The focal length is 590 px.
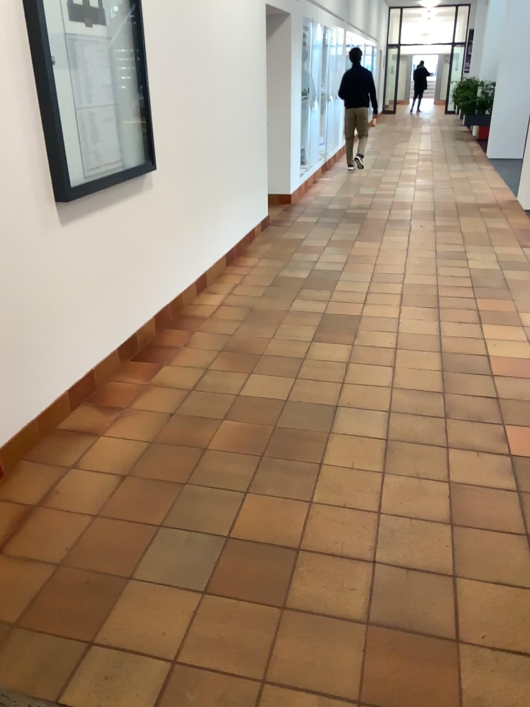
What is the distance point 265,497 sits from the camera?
88.2 inches

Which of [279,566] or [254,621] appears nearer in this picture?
[254,621]

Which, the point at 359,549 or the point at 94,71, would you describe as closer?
the point at 359,549

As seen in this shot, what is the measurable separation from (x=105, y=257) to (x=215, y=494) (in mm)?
1448

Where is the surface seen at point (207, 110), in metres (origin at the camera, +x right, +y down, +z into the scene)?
(-0.42, -1.75, 4.37)

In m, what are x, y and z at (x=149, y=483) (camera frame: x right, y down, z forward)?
(-0.46, 0.55, 2.33)

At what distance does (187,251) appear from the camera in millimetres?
4199

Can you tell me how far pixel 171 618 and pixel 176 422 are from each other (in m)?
1.12

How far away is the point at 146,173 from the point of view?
343cm

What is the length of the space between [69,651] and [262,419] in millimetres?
1344

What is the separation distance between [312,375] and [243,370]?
38 cm

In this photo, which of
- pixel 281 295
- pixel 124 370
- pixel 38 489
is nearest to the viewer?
pixel 38 489

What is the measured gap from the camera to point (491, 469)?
2383 mm

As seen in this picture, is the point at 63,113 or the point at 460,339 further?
the point at 460,339

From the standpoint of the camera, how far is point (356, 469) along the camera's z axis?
239cm

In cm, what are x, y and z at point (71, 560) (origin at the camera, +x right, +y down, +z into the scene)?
(-64, 71, 194)

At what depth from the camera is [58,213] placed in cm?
258

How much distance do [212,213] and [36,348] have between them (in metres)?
2.47

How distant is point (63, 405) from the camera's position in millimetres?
2770

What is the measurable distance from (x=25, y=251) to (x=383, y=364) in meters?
1.92

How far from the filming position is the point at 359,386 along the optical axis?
3.04 metres

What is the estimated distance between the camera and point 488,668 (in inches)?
61.9

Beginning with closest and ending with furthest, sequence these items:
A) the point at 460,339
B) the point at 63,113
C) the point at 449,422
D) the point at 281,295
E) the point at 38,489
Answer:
the point at 38,489 < the point at 63,113 < the point at 449,422 < the point at 460,339 < the point at 281,295
